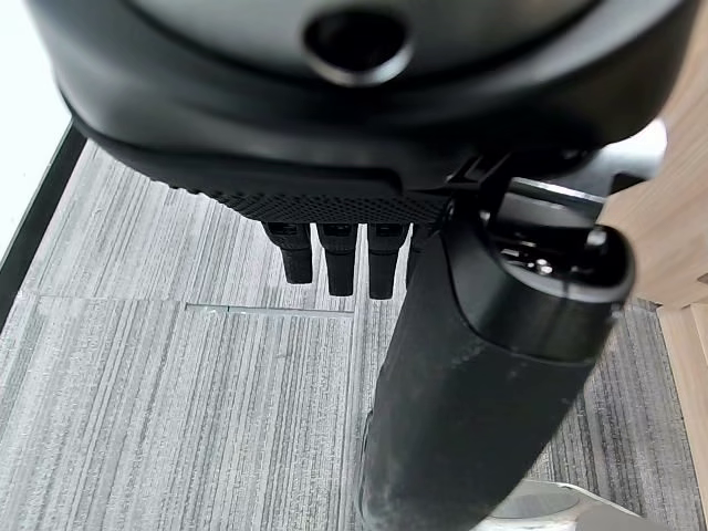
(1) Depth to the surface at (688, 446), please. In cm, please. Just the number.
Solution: 46.3
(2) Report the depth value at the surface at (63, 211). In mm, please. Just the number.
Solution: 645
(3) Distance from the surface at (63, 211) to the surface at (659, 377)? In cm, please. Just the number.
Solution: 107.0
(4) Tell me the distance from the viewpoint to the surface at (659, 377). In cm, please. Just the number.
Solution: 49.7
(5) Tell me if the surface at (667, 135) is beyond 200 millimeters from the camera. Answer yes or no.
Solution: Yes.
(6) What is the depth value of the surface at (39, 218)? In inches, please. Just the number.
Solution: 24.7
